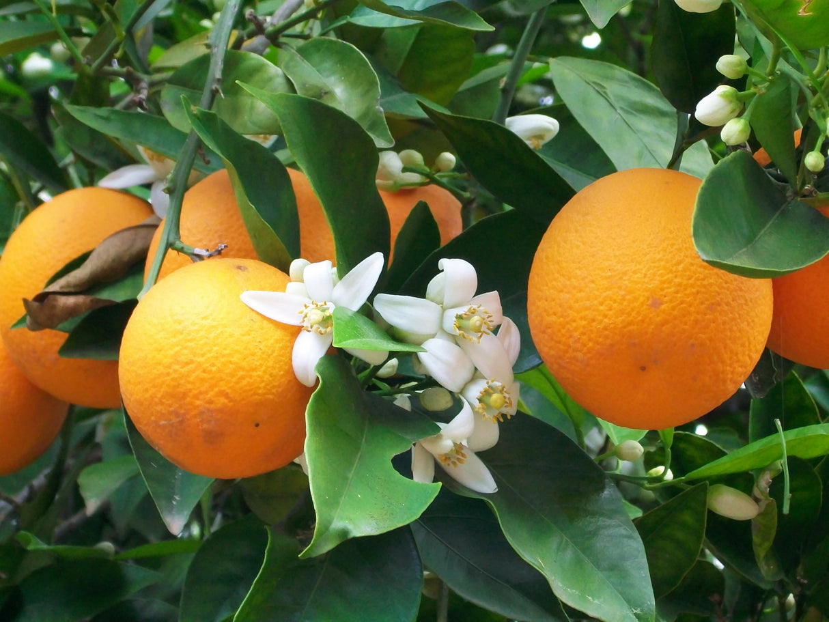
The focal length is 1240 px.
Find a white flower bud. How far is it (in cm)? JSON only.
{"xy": [533, 128], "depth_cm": 49.5}
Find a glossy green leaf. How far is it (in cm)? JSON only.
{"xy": [359, 460], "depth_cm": 37.1}
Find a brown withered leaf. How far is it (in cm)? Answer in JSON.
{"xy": [89, 277], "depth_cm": 45.0}
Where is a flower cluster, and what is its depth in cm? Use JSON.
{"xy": [442, 355], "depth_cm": 39.2}
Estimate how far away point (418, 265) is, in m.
0.447
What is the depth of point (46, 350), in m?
0.469
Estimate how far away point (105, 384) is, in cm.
47.7
